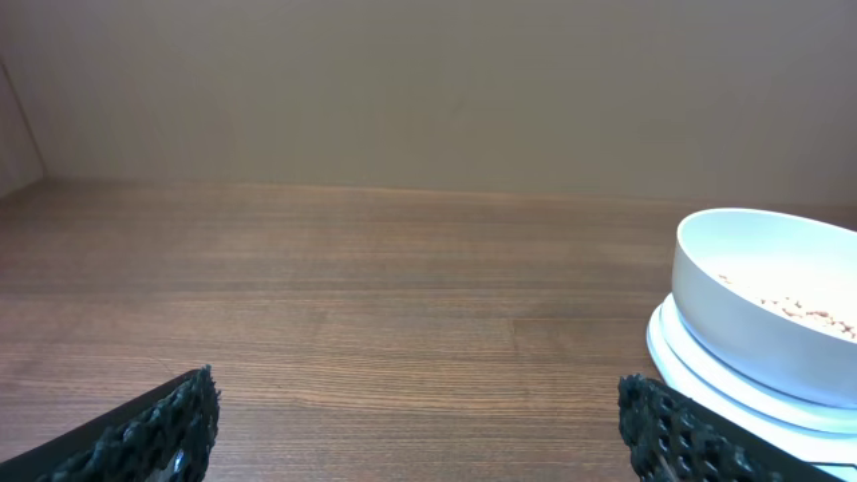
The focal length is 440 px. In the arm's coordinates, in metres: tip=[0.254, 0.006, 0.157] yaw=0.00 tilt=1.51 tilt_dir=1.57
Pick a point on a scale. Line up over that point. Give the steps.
Scale: pixel (805, 427)
Going straight down, the gripper lands: below the image
Error right in the image ≈ 0.229 m
Error up in the image ≈ 0.106 m
Image right, in the arm's axes = (cos(yaw), sin(yaw)) = (cos(0.00), sin(0.00)) = (1.000, 0.000)
Image up, in the arm's axes = (-sin(yaw), cos(yaw)) = (0.000, 1.000)
Move = error right · image right + error up · image up = 0.229 · (1.000, 0.000) + 0.106 · (0.000, 1.000) = (0.229, 0.106) m
New position = tip + move = (0.254, 0.006) + (0.229, 0.106) = (0.483, 0.112) m
Distance to move = √(0.229² + 0.106²) = 0.252 m
Lined up to begin with (within 0.02 m)? 0.252 ≥ 0.02, so no
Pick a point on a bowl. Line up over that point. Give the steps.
Bowl: pixel (781, 252)
Going straight down, the gripper lands: below the image
Error right in the image ≈ 0.286 m
Error up in the image ≈ 0.236 m
Image right, in the arm's axes = (cos(yaw), sin(yaw)) = (cos(0.00), sin(0.00)) = (1.000, 0.000)
Image up, in the arm's axes = (-sin(yaw), cos(yaw)) = (0.000, 1.000)
Move = error right · image right + error up · image up = 0.286 · (1.000, 0.000) + 0.236 · (0.000, 1.000) = (0.286, 0.236) m
New position = tip + move = (0.254, 0.006) + (0.286, 0.236) = (0.540, 0.242) m
Distance to move = √(0.286² + 0.236²) = 0.371 m
Lined up to begin with (within 0.02 m)? 0.371 ≥ 0.02, so no
